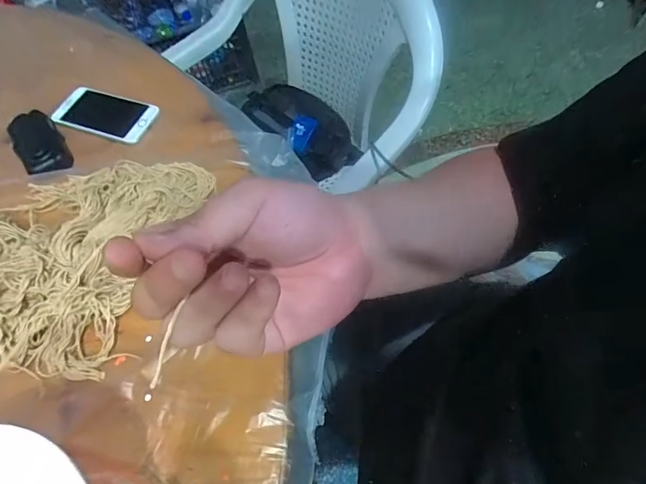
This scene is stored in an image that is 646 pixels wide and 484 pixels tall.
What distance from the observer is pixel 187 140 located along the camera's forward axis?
47.8 centimetres

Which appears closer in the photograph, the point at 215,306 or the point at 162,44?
the point at 215,306

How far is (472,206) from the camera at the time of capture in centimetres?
33.1

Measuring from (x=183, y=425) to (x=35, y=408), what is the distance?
0.437 feet

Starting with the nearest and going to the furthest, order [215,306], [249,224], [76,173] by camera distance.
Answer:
[215,306], [249,224], [76,173]

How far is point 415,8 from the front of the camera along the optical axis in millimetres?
649

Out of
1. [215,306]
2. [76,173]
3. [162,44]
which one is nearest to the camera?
[215,306]

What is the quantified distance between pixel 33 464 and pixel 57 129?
429 millimetres

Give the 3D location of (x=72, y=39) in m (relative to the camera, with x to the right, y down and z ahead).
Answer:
(-0.348, -0.282, 0.548)

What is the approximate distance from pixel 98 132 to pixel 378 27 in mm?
499

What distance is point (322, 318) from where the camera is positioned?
22.6cm

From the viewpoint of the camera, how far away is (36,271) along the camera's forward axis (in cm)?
36.7

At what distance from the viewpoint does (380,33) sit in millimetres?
712

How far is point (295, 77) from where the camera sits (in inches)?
34.86

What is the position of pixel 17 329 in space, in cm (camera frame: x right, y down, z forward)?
(-27.9, 8.0, 35.9)

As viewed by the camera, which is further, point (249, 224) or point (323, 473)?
point (323, 473)

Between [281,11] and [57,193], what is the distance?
0.57m

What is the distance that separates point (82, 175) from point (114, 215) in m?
0.10

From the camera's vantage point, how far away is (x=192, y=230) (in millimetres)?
188

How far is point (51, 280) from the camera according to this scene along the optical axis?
36.3 centimetres

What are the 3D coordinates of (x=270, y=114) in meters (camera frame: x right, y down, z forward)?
(-0.127, -0.307, 0.950)

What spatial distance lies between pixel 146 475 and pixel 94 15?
1.70 metres

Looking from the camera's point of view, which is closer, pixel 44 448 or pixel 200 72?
pixel 44 448
